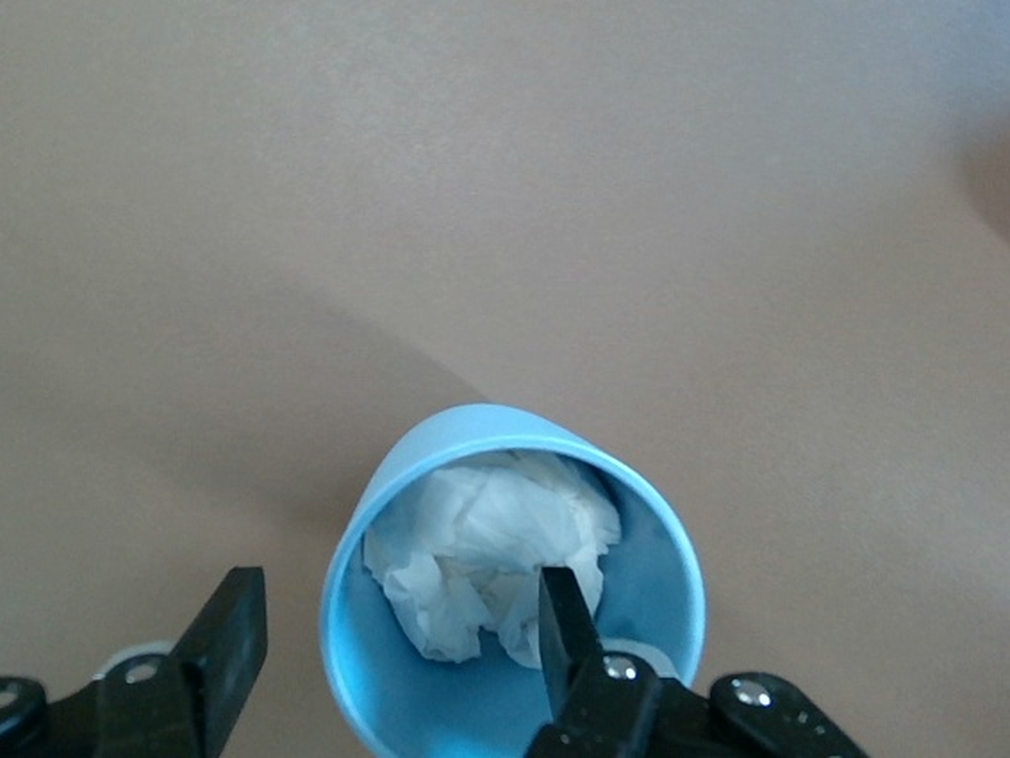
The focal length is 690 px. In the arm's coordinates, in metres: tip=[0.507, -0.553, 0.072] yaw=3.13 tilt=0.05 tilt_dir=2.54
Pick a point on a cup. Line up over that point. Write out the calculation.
Cup: pixel (475, 708)
Going straight down, the gripper lands at: (402, 577)
Error right in the picture ≈ 0.017 m
Error up in the picture ≈ -0.033 m
Picture right, in the arm's axes = (cos(yaw), sin(yaw)) = (cos(3.13), sin(3.13)) = (-1.000, 0.012)
Picture up, in the arm's axes = (-sin(yaw), cos(yaw)) = (-0.012, -1.000)
Move = error right × picture right + error up × picture up = 0.017 × (-1.000, 0.012) + (-0.033) × (-0.012, -1.000) = (-0.017, 0.033) m
Target = tip + move = (0.507, -0.553) + (-0.017, 0.033) = (0.490, -0.520) m
Distance to move = √((-0.017)² + 0.033²) = 0.037 m
Lined up already (within 0.02 m)? 0.037 ≥ 0.02, so no
